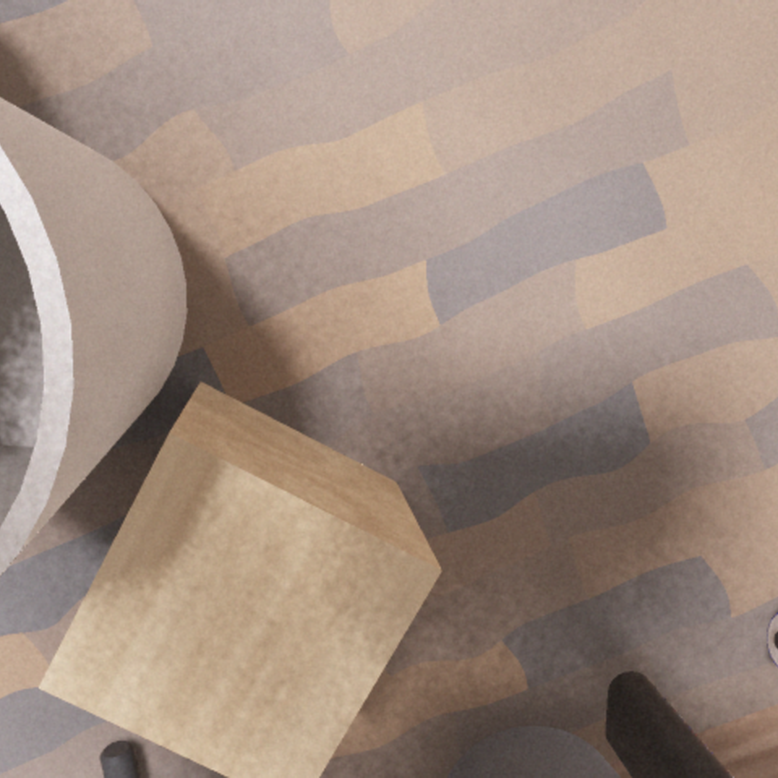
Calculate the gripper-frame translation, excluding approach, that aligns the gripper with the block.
left: 0.007m, up: 0.019m
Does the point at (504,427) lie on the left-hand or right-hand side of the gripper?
right
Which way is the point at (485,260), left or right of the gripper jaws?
right
